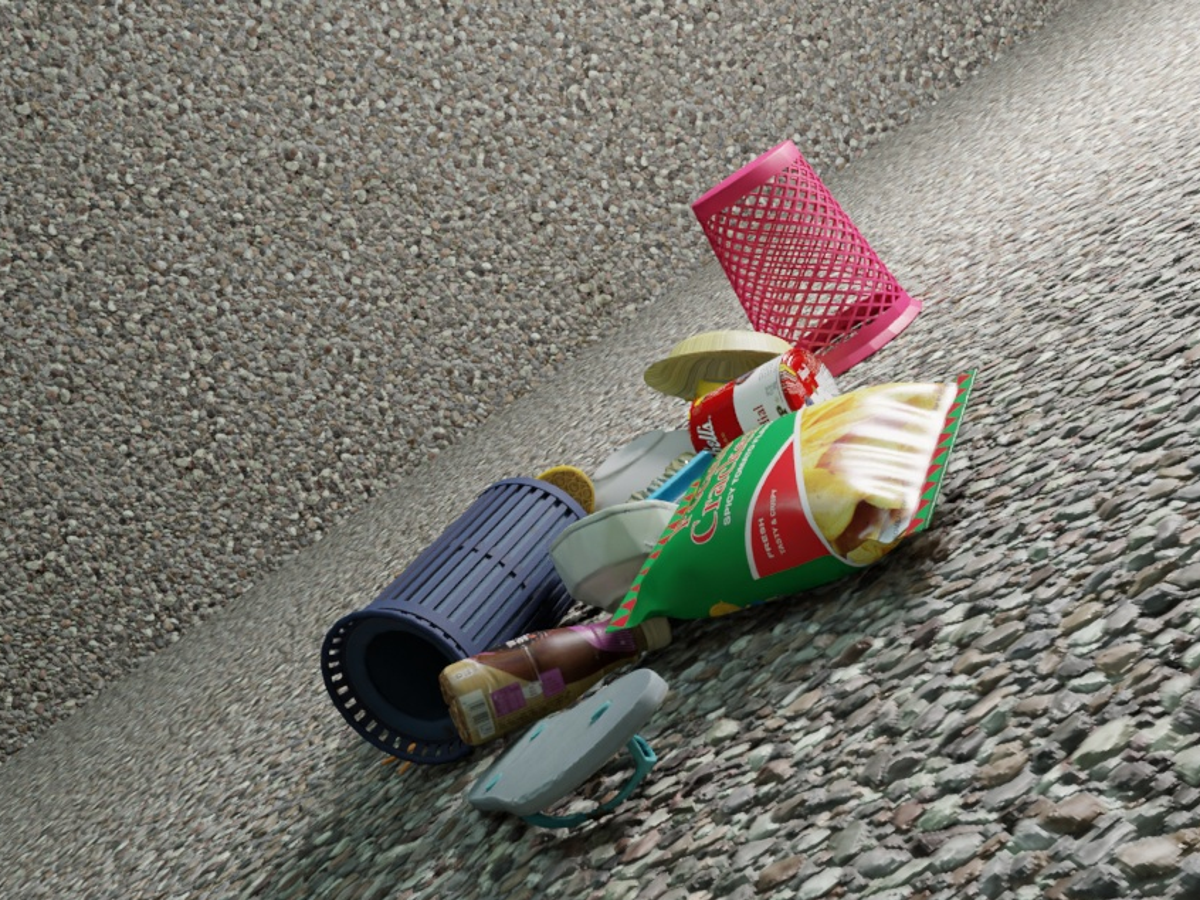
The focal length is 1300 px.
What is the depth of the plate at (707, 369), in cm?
134.4
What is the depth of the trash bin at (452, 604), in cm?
107.4
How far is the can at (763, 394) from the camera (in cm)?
119.6
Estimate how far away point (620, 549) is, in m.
1.01
